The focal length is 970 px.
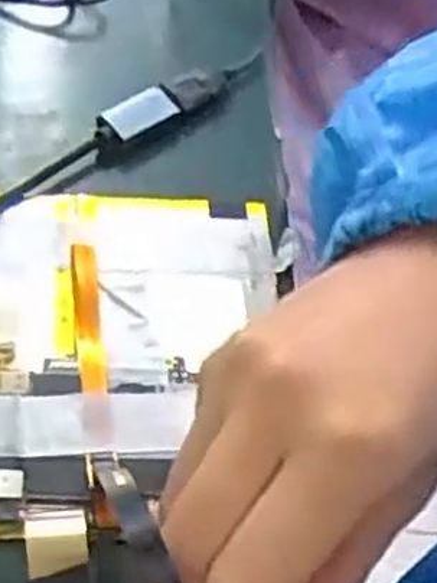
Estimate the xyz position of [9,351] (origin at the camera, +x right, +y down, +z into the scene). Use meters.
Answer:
(-0.062, 0.017, 0.284)

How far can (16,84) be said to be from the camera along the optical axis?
1.210 ft

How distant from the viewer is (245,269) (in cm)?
32.2

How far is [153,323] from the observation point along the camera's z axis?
0.30m

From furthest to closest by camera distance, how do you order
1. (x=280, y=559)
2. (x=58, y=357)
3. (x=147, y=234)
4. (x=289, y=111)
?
(x=289, y=111), (x=147, y=234), (x=58, y=357), (x=280, y=559)

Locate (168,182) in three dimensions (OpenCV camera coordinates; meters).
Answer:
(-0.018, -0.037, 0.342)

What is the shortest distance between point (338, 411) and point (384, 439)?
11mm

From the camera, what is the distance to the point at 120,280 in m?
0.31

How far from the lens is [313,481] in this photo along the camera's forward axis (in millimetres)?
201

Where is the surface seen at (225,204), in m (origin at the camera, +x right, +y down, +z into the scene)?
(0.002, -0.029, 0.337)

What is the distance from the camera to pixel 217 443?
8.52 inches

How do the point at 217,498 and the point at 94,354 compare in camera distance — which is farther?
the point at 94,354

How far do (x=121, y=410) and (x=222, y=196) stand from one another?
0.316 ft

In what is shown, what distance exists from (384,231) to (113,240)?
0.10m

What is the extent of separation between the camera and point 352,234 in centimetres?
26.6

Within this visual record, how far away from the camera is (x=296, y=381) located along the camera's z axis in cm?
21.1

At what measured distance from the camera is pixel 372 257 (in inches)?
10.22

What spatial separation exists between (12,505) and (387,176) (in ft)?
0.44

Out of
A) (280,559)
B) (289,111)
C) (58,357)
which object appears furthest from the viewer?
(289,111)

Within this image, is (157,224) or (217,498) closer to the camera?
(217,498)

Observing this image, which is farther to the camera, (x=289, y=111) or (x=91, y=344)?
(x=289, y=111)

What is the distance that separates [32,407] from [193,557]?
86 millimetres

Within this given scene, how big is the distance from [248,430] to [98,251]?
0.12m
